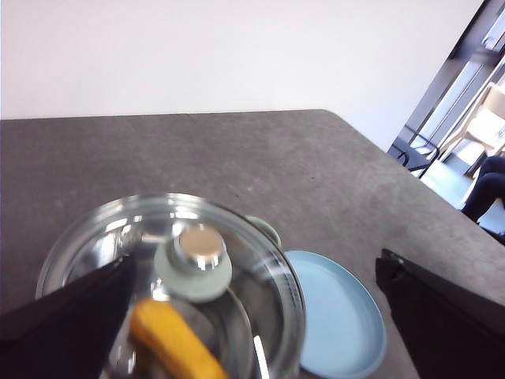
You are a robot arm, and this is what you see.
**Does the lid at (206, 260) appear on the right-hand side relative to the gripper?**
Nope.

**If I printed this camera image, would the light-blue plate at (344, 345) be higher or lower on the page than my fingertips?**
Lower.

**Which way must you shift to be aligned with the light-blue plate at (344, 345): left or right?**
Right.

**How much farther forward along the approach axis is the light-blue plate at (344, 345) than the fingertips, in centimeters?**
~28.0 centimeters.

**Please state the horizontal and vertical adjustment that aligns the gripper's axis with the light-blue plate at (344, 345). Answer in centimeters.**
12.0 centimeters right, 30.8 centimeters down.

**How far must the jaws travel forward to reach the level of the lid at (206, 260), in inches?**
~5.9 inches.

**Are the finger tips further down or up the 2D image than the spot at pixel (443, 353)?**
Up.

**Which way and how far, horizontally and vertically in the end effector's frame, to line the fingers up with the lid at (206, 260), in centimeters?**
4.4 centimeters left, 9.1 centimeters down.

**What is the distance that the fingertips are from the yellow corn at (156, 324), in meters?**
~0.042 meters.

